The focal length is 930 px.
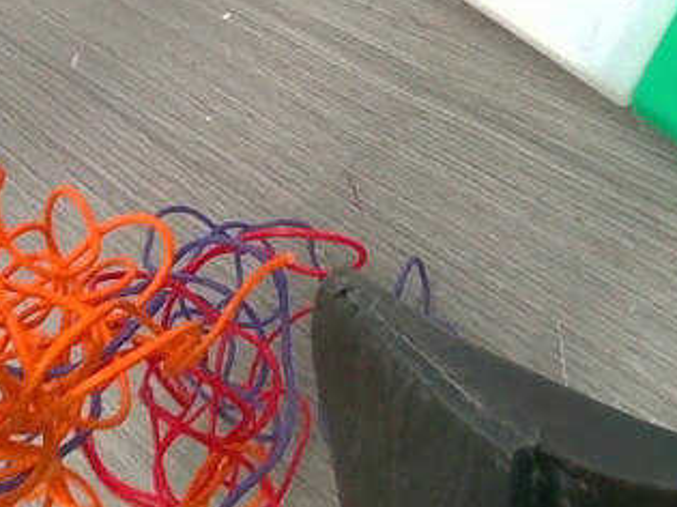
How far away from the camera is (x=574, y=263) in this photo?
0.956 ft

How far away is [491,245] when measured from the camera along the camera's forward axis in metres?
0.300

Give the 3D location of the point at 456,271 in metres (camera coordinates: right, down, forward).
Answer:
(0.034, 0.005, 0.300)

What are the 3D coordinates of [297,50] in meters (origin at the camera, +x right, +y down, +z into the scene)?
(-0.016, -0.075, 0.346)

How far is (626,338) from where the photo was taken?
28.0 centimetres

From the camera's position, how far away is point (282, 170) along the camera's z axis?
0.330m

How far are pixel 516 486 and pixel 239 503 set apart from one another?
0.717ft

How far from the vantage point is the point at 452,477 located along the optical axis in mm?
97

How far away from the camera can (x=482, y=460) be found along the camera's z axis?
9.0 centimetres

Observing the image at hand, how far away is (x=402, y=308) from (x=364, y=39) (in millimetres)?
228

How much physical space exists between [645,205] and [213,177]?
138 millimetres

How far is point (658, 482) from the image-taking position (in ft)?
0.228

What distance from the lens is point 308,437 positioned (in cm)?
29.6

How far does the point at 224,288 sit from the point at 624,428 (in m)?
0.230

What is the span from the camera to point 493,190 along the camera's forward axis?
0.306 m

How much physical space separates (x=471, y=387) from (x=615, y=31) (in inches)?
7.50

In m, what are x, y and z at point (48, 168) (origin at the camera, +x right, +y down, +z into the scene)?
(-0.117, -0.034, 0.362)
